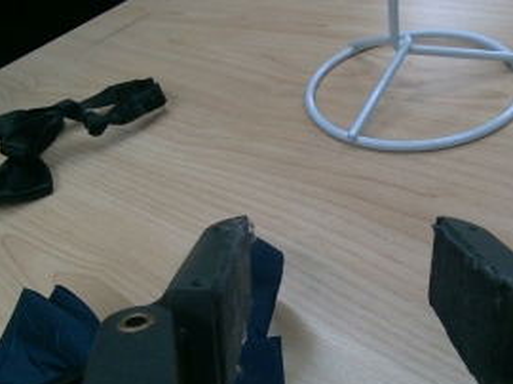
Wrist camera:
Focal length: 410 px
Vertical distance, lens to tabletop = 14.6 centimeters
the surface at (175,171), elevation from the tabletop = 0.0 centimeters
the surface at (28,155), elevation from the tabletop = 1.5 centimeters
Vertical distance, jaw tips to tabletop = 5.8 centimeters
